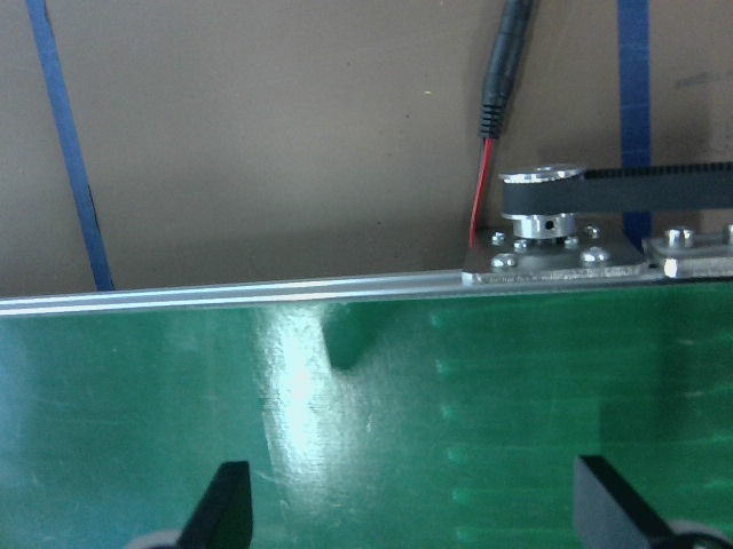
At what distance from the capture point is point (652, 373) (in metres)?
0.143

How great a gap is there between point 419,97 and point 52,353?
16.7cm

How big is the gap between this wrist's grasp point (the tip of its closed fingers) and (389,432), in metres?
0.013

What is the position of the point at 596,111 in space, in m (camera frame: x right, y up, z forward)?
(0.081, 0.058, 0.192)

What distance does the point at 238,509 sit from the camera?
0.432ft

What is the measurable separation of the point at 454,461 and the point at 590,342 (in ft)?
0.183

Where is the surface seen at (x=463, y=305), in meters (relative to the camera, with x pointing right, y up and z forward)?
(0.025, -0.010, 0.149)

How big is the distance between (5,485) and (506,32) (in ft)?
0.869

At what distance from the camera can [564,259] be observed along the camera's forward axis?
152mm

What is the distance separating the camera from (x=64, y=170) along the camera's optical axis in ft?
0.827

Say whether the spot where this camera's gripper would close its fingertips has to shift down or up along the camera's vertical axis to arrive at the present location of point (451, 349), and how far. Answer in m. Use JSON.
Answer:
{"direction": "up", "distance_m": 0.037}

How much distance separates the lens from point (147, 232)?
25.0 cm

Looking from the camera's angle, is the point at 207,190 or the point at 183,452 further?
the point at 207,190

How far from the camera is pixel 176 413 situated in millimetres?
184

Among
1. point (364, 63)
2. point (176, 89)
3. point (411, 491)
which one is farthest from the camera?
point (176, 89)

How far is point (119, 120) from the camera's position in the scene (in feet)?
0.782

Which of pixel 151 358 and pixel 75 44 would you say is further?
pixel 75 44

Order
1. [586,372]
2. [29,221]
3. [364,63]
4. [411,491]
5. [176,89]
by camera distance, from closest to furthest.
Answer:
[586,372]
[411,491]
[364,63]
[176,89]
[29,221]

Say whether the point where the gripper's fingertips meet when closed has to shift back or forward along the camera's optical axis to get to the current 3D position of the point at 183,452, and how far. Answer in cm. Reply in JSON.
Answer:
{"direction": "forward", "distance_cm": 2.9}

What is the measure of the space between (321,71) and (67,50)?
0.395 ft

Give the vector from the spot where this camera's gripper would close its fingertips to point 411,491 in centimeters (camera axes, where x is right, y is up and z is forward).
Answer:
(0.1, -1.1, 1.0)

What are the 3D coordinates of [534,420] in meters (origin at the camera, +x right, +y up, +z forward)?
(0.047, -0.044, 0.154)

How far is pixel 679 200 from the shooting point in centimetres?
14.3

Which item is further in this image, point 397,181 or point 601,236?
point 397,181

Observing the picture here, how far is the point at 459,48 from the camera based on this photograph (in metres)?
0.198

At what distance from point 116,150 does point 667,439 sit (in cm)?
24.4

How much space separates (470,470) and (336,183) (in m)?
0.123
